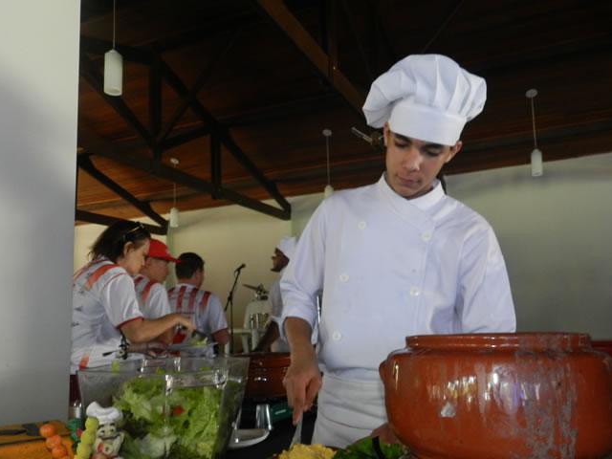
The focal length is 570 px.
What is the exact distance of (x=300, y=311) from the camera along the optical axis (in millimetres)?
1391

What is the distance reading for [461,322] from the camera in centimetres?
134

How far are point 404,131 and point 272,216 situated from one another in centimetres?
871

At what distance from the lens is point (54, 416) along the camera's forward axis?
53.3 inches

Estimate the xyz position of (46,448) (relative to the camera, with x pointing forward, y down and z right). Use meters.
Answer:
(0.82, 0.32, -0.38)

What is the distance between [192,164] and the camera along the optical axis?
8828mm

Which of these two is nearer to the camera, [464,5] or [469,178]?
[464,5]

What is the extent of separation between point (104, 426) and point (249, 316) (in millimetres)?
6909

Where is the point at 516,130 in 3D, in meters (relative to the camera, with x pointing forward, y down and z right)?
(7.45, -1.31, 2.79)

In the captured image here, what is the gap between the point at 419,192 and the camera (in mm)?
1458

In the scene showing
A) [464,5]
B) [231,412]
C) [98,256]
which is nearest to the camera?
[231,412]

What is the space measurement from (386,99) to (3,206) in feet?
3.00

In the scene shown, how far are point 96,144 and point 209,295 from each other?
8.23 feet

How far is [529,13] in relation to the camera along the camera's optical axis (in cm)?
575

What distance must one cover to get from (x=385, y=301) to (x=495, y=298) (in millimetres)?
251

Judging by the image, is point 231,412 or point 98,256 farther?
point 98,256

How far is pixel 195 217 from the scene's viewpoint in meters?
10.9

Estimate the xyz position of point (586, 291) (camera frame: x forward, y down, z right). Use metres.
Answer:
(7.68, 0.84, 3.83)

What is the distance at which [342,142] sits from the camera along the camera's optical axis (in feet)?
26.4

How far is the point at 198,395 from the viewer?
2.86ft

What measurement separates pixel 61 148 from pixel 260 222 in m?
8.80

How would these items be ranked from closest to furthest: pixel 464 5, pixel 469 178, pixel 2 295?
pixel 2 295 → pixel 464 5 → pixel 469 178

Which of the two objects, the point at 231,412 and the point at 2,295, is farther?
the point at 2,295
